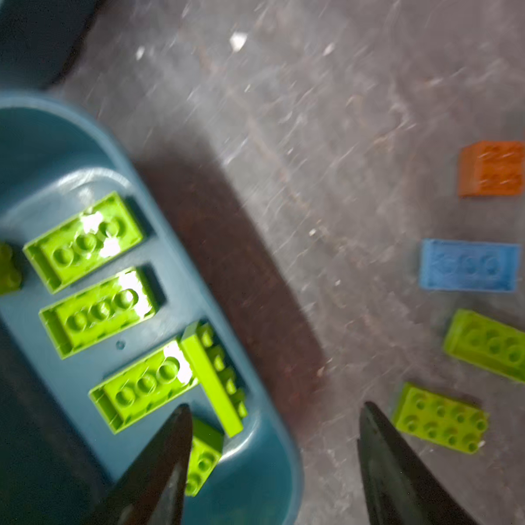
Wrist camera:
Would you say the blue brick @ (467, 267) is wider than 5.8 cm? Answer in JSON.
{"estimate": false}
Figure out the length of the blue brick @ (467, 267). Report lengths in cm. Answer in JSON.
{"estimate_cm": 6.9}
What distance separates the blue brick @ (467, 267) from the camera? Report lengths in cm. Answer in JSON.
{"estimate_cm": 20.6}
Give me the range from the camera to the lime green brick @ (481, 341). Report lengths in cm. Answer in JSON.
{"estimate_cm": 20.8}
